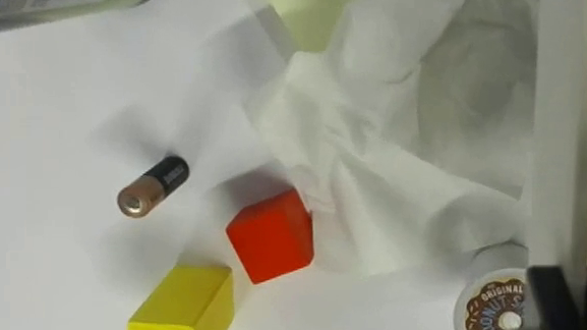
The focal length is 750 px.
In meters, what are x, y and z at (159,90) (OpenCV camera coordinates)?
(-0.057, -0.032, 0.349)

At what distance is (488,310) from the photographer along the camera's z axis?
0.992 ft

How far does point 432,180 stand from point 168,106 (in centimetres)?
12.2

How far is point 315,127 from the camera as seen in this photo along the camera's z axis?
1.049 ft

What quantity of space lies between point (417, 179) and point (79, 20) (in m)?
0.159

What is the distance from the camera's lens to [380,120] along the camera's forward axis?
28.3 centimetres

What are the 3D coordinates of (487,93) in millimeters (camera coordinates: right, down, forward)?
(78, -29, 296)

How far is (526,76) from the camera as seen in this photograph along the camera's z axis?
0.967ft

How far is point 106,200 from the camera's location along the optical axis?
370mm

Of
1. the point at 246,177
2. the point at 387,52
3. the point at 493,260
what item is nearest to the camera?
the point at 387,52

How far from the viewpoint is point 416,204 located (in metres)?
0.335

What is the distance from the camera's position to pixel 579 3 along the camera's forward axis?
13.8cm

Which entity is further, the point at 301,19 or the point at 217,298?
the point at 217,298

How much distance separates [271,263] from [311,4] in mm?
110

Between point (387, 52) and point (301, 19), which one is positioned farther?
point (301, 19)

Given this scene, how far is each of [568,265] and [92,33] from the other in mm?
254

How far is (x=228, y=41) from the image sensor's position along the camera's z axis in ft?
1.102

